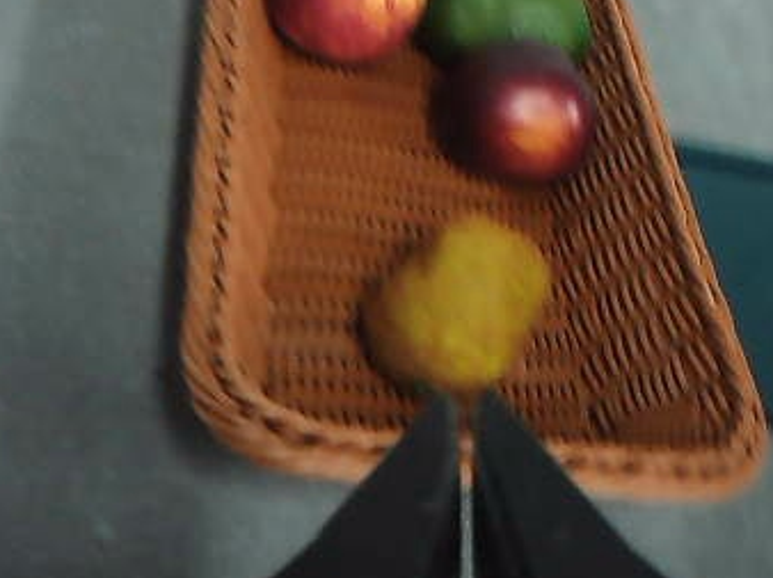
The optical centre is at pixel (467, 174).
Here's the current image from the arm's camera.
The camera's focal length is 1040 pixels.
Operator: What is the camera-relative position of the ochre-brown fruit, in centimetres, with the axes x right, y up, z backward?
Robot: (-0.4, -4.2, -34.1)
